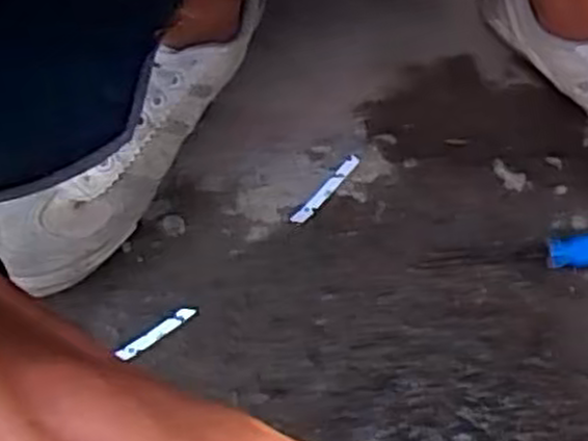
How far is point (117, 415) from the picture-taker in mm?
144

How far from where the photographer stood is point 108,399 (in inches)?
5.77

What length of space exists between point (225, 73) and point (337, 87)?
78 mm

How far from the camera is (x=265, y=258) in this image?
480 millimetres

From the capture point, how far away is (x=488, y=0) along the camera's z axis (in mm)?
545

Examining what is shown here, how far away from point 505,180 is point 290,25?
180 mm

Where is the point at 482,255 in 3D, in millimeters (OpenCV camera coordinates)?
(110, 20, 475)

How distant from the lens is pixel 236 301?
0.47 metres

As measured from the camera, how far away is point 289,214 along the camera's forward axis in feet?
1.60

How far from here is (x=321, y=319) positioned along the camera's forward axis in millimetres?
464

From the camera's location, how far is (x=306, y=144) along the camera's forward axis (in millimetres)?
518

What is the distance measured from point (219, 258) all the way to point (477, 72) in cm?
21.4

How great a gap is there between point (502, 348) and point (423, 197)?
0.332ft

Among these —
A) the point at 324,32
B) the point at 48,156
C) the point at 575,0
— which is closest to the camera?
the point at 48,156

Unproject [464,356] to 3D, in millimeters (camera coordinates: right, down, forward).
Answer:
(94, 74, 450)

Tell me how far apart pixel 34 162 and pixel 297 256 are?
0.20 metres

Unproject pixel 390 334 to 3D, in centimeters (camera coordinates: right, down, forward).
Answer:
(5.4, 6.3, 45.8)

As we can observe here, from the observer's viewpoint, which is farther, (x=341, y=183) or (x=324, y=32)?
(x=324, y=32)

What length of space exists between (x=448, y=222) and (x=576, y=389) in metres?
0.12

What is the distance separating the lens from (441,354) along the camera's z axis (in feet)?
1.48

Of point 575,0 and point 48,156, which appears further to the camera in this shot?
point 575,0

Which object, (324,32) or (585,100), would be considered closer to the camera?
(585,100)

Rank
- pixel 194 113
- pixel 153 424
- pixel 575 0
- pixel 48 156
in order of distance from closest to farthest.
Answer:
pixel 153 424 → pixel 48 156 → pixel 575 0 → pixel 194 113
